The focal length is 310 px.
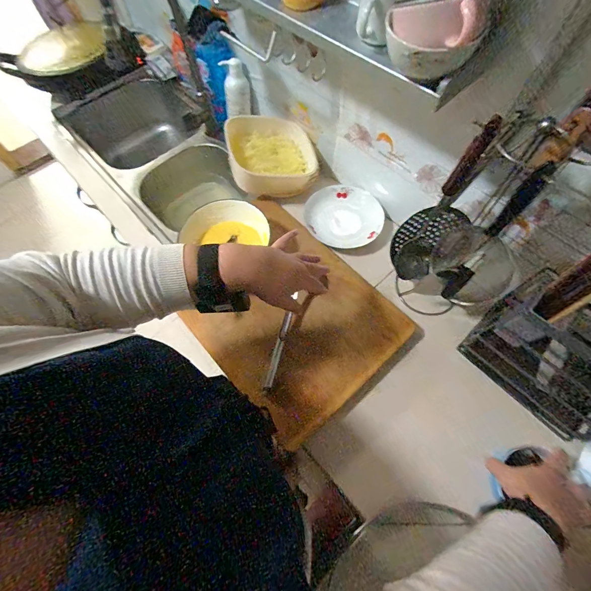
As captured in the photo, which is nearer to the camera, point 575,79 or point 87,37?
point 575,79

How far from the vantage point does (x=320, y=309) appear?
0.641 m

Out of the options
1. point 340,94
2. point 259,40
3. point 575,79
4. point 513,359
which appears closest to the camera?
point 575,79

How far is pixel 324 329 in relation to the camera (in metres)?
0.629

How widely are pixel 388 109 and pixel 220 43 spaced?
1.534 feet

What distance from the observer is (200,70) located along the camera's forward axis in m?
0.837

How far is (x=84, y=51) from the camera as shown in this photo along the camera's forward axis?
956 millimetres

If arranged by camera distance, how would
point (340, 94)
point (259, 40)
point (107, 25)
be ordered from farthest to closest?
point (107, 25) → point (259, 40) → point (340, 94)

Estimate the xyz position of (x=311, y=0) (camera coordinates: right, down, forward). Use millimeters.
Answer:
(24, -447, 468)

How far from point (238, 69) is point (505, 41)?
2.072ft

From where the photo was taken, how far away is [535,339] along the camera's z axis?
1.583 ft

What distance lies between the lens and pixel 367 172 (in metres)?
0.805

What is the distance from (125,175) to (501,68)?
0.952 meters

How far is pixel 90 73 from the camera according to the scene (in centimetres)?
103.3

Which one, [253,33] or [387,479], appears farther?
[253,33]

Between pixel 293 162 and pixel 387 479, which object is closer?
pixel 387 479

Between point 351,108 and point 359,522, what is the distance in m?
0.770

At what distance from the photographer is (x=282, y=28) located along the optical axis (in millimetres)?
490

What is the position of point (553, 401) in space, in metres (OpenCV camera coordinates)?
(0.437, 0.179, 0.523)

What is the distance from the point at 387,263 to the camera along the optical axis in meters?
0.719

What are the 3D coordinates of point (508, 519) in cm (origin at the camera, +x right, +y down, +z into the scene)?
(24.6, 25.9, 35.7)

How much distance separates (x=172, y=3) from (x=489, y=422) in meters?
1.337

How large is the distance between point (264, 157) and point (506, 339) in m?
0.656
